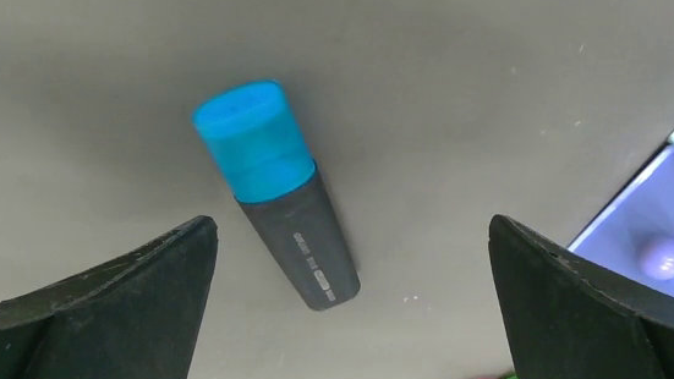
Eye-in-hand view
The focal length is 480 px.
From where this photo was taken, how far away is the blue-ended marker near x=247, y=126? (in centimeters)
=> 13.1cm
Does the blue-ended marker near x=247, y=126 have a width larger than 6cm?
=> No
